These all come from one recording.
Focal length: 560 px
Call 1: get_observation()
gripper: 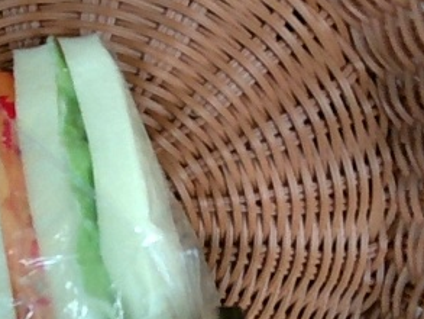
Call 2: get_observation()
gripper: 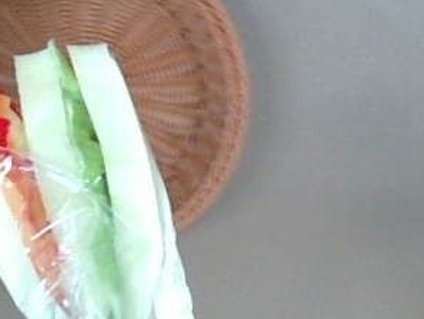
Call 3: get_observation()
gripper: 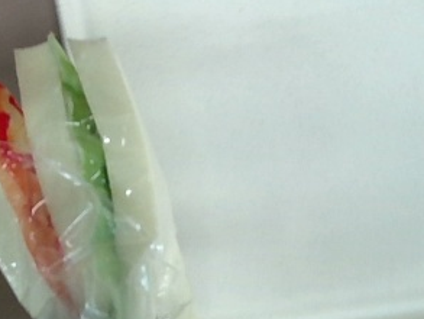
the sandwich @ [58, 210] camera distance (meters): 0.13
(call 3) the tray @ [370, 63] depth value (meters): 0.28
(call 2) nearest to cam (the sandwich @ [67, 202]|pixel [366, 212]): sandwich @ [67, 202]
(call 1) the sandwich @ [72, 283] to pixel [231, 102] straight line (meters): 0.08
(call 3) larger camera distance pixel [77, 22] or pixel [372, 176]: pixel [372, 176]
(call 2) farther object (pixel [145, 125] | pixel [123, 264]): pixel [145, 125]
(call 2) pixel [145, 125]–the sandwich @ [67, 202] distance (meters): 0.38
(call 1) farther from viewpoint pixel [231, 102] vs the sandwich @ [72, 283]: pixel [231, 102]
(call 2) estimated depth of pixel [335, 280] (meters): 0.59
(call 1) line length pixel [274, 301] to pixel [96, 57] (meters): 0.11
